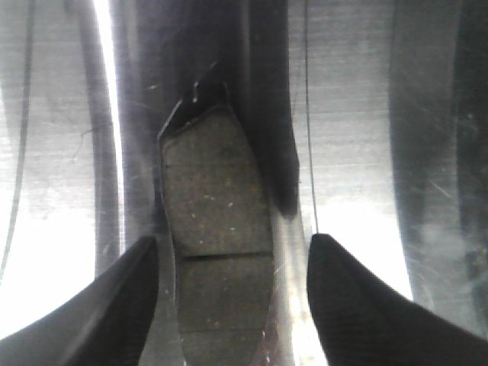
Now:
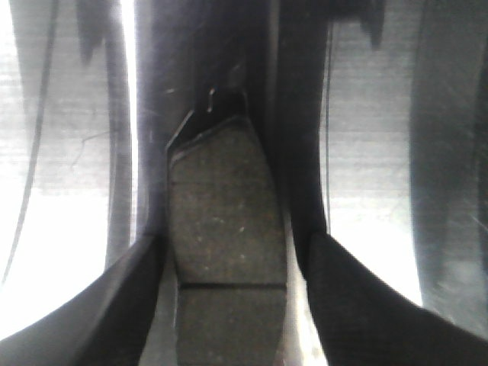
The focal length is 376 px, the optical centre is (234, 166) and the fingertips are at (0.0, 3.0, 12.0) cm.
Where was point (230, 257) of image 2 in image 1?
[222, 230]
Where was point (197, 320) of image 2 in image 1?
[195, 290]
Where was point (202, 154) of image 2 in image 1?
[191, 139]
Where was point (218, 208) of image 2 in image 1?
[208, 187]
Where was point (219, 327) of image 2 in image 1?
[215, 295]
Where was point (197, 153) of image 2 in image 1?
[187, 138]
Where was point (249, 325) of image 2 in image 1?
[242, 292]
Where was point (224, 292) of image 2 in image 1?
[218, 262]
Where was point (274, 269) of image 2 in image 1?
[261, 238]
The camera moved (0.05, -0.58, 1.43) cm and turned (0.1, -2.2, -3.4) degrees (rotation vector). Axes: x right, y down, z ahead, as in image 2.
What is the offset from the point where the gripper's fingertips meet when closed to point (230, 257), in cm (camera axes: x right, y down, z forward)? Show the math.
In image 1: (222, 230)
Lens distortion: small
With the camera's turn undone = (222, 230) rotated by (-0.1, 2.2, 3.4) degrees = (233, 230)
Parallax in y = 230 - 257 = -27 px
Pixels from centre = 230 - 166 = 64 px
Depth = (focal length * move down - pixels from centre * move ahead) / parallax = (376 * (-0.58) - 64 * 1.43) / (-27) = (-218.08 - 91.52) / (-27) = -309.6 / (-27) = 11.5 cm
Right of the camera = (x - centre x) * depth / focal length = (230 - 234) * 11.5 / 376 = -0.1 cm
Down from the camera = (y - centre y) * depth / focal length = (257 - 166) * 11.5 / 376 = 2.8 cm
Offset = (right, down, depth) - fingertips = (-0.1, 2.8, 11.5) - (0.0, 3.0, 12.0) = (-0.1, -0.2, -0.5) cm
If I closed now, would that point be between the fingertips? yes
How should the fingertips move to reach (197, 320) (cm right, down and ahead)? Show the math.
In image 1: (195, 290)
Lens distortion: small
With the camera's turn undone = (195, 290) rotated by (-0.1, 2.2, 3.4) degrees = (202, 288)
Parallax in y = 288 - 320 = -32 px
Pixels from centre = 288 - 166 = 122 px
Depth = (focal length * move down - pixels from centre * move ahead) / parallax = (376 * (-0.58) - 122 * 1.43) / (-32) = (-218.08 - 174.46) / (-32) = -392.54 / (-32) = 12.3 cm
Right of the camera = (x - centre x) * depth / focal length = (197 - 234) * 12.3 / 376 = -1.2 cm
Down from the camera = (y - centre y) * depth / focal length = (320 - 166) * 12.3 / 376 = 5.0 cm
Offset = (right, down, depth) - fingertips = (-1.2, 5.0, 12.3) - (0.0, 3.0, 12.0) = (-1.2, 2.0, 0.3) cm
If I closed now, would that point be between the fingertips? no
